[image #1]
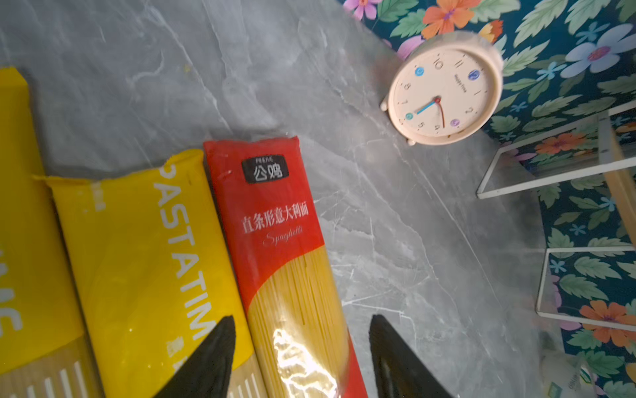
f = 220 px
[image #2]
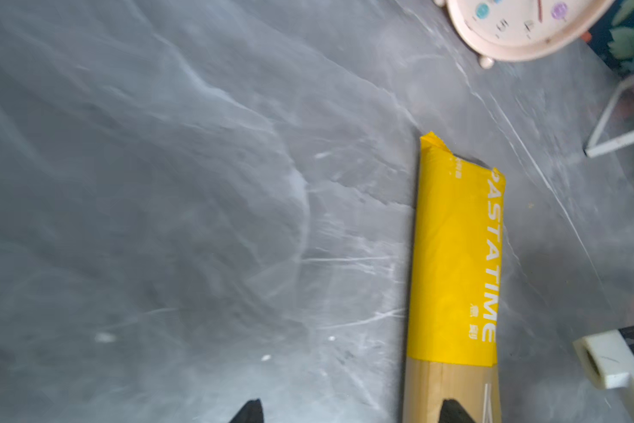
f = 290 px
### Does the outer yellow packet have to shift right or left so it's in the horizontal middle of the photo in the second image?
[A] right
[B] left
B

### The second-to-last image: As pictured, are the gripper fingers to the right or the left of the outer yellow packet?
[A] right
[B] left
A

